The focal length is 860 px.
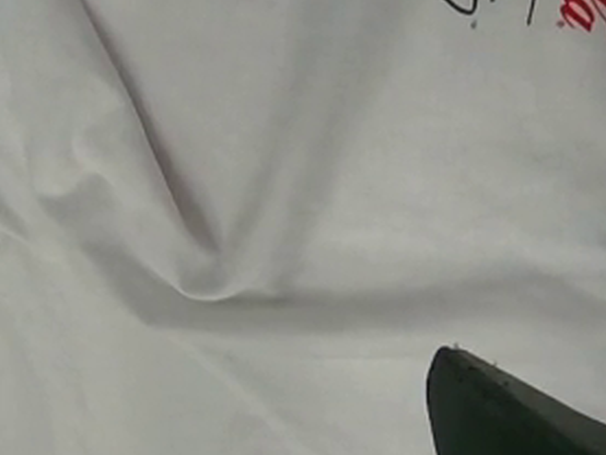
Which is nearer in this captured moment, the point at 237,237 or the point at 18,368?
the point at 237,237

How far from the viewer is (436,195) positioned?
0.968 ft

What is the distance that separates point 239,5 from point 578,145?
12.2 cm

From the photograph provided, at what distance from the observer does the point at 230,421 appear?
35.8 cm

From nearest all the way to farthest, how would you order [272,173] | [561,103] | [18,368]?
1. [561,103]
2. [272,173]
3. [18,368]

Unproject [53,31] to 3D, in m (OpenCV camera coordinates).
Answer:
(-0.100, -0.078, 0.335)

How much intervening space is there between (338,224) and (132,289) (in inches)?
3.96

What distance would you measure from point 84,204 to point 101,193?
0.036 ft

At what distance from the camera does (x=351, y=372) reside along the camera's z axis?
328mm

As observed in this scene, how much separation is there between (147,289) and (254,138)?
86 mm

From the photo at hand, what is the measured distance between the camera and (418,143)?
0.958ft

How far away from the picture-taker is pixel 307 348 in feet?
1.090

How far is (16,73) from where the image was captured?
34.8 cm

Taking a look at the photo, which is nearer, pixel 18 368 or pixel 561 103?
pixel 561 103

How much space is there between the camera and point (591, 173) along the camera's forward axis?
0.274m

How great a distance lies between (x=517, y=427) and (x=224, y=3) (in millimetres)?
227

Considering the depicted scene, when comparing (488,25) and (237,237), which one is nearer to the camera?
(488,25)

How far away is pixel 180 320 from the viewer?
0.354m

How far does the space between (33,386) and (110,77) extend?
0.534 feet

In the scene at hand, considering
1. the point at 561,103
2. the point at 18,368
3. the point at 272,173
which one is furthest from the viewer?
the point at 18,368

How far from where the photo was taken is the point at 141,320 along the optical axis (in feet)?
1.188

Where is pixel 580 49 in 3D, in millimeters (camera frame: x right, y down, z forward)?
(81, -52, 265)

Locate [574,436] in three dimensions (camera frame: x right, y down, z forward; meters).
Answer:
(0.031, 0.025, 0.104)
